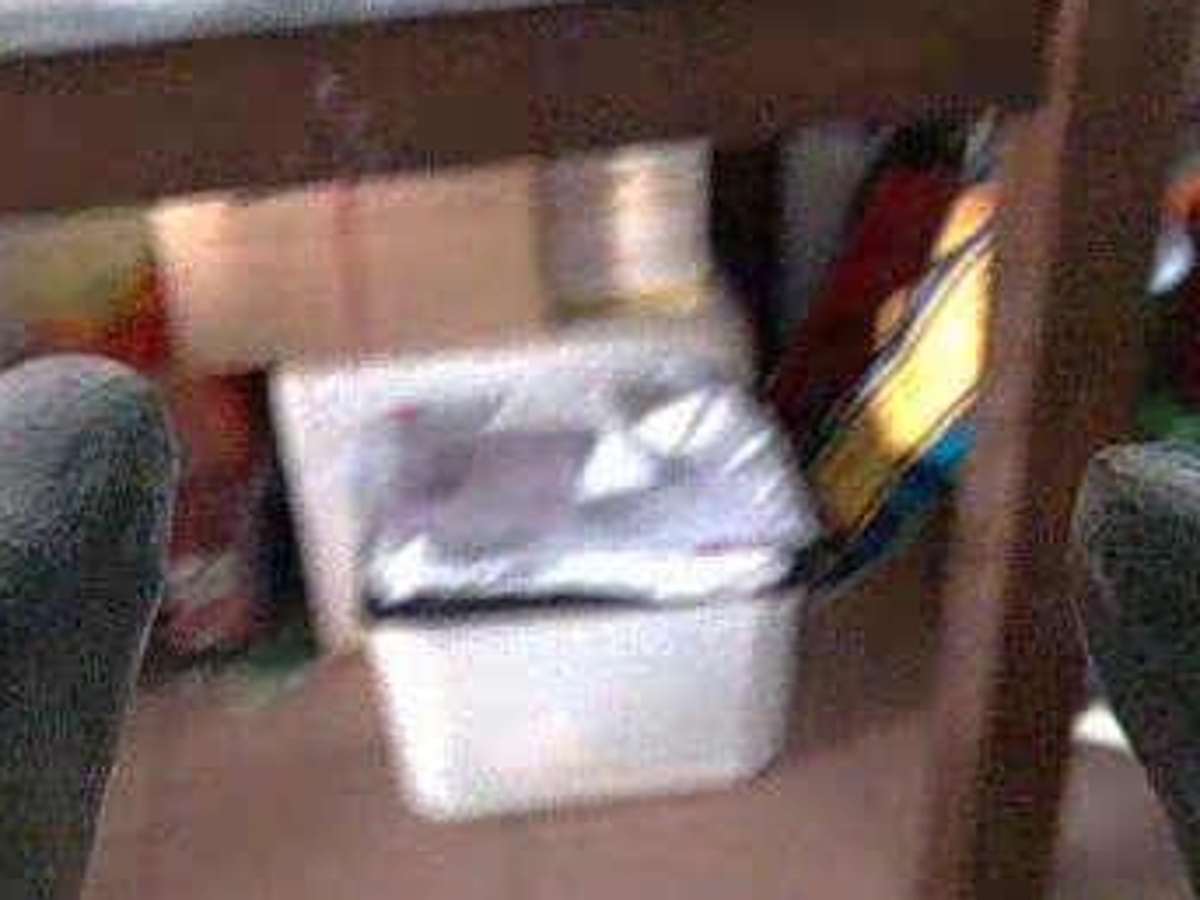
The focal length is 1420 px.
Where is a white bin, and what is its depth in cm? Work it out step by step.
Pixel: (533, 709)
Endpoints: (391, 722), (789, 693)
Span in pixels = √((789 - 391)² + (722 - 693)²) = 399 px
Physical span ≈ 29.5 cm
Depth = focal length × physical span / span in pixels = 1420 × 29.5 / 399 = 105.0 cm
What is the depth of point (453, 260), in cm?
112.1
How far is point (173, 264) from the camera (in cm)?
108.7
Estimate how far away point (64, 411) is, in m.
0.090
